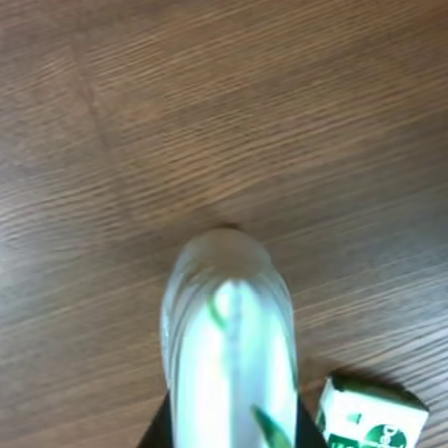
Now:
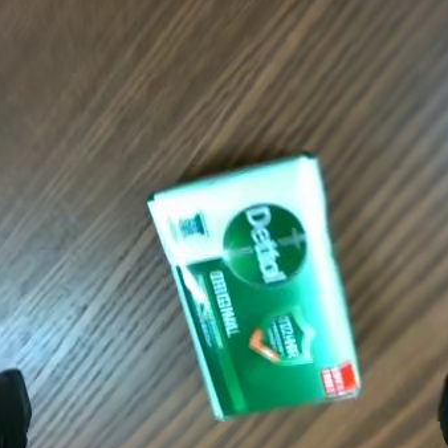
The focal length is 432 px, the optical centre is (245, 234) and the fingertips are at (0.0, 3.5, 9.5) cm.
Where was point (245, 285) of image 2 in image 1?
out of view
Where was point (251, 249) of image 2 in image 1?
[376, 445]
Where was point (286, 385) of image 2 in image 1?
out of view
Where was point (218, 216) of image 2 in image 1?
[370, 420]
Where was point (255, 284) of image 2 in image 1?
out of view
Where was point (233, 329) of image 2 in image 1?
out of view
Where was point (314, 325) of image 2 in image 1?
out of view
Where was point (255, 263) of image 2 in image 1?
out of view
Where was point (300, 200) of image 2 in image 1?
[412, 433]
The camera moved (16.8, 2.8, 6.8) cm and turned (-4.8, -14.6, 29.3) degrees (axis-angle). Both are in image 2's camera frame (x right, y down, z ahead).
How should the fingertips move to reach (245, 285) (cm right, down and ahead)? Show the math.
Match in image 1: out of view, so can't triangulate
Estimated depth ≈ 14.5 cm
Right of the camera = (x − centre x) × depth / focal length = (245 − 245) × 14.5 / 432 = 0.0 cm
Down from the camera = (y − centre y) × depth / focal length = (285 − 234) × 14.5 / 432 = 1.7 cm
Offset = (right, down, depth) − fingertips = (0.0, 1.7, 14.5) − (0.0, 3.5, 9.5) = (0.0, -1.8, 5.0) cm
Between the fingers? no
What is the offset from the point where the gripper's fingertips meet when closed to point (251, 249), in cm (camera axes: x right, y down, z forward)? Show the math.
Match in image 1: (376, 445)
Lens distortion: small
With the camera's turn undone = (376, 445) rotated by (4.8, 14.6, -29.3) degrees = (591, 301)
Parallax in x = 591 − 251 = 340 px
Pixels from centre = 591 − 245 = 346 px
Depth = (focal length × move right − pixels from centre × move ahead) / parallax = (432 × 16.8 − 346 × 6.8) / 340 = (7257.6 − 2352.8) / 340 = 4904.8 / 340 = 14.4 cm
Right of the camera = (x − centre x) × depth / focal length = (251 − 245) × 14.4 / 432 = 0.2 cm
Down from the camera = (y − centre y) × depth / focal length = (249 − 234) × 14.4 / 432 = 0.5 cm
Offset = (right, down, depth) − fingertips = (0.2, 0.5, 14.4) − (0.0, 3.5, 9.5) = (0.2, -3.0, 4.9) cm
Between the fingers? no
